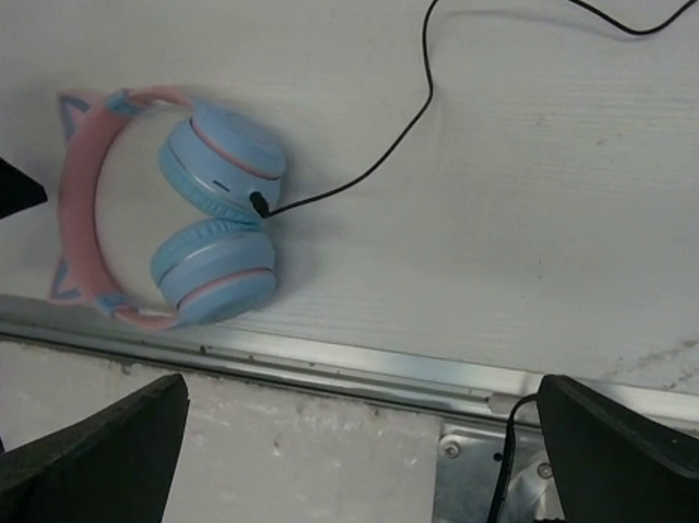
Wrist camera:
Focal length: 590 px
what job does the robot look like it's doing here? probably handling headphones or their cable
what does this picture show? it's a view past dark gripper fingers of pink and blue cat-ear headphones with a black cable on a white surface.
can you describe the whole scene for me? a pair of pink and light blue headphones with cat ears is lying on a white surface, with a thin black cable plugged in. a metal rail runs along the edge of the surface, with a metal bracket and another black cable below it. dark gripper fingers poke in from the bottom of the view.
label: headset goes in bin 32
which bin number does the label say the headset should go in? it should go in bin 32.
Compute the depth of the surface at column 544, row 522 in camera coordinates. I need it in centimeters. 27.9
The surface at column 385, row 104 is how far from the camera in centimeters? 40.6
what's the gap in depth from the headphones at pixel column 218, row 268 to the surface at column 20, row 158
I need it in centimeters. 14.1
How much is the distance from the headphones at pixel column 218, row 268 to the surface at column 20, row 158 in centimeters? 26.4
